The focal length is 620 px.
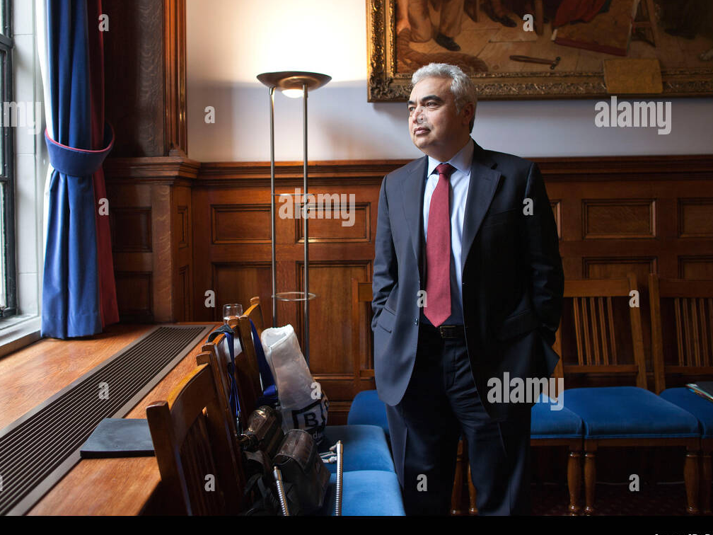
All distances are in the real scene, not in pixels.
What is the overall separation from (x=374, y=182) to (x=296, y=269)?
68 centimetres

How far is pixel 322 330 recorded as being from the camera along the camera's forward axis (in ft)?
12.0

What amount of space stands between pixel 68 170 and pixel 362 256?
5.45ft

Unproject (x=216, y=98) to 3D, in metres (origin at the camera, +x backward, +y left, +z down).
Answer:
(-3.60, 0.84, -1.01)

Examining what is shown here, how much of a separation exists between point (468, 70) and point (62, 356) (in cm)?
263

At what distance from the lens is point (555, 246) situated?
210cm

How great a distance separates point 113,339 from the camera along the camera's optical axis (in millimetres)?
2815

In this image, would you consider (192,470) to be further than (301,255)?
No

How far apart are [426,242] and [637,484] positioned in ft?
7.22

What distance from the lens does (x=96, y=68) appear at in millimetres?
2941

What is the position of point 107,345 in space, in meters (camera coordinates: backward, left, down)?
(-2.69, 1.10, 0.35)

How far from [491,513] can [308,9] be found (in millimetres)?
2853

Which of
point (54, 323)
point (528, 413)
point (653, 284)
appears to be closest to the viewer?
point (528, 413)

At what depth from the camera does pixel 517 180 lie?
2099mm

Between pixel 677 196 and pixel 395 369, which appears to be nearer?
pixel 395 369

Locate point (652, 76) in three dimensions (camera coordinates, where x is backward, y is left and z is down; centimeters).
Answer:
(-360, -169, -109)

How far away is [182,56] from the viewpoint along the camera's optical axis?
3464mm

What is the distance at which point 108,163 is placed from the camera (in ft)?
10.2

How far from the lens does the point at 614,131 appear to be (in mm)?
3677

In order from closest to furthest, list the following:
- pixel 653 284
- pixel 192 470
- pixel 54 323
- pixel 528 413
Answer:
pixel 192 470, pixel 528 413, pixel 54 323, pixel 653 284

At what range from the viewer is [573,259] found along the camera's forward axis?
363cm

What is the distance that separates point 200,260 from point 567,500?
2.37m

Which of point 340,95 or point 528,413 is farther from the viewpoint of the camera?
point 340,95
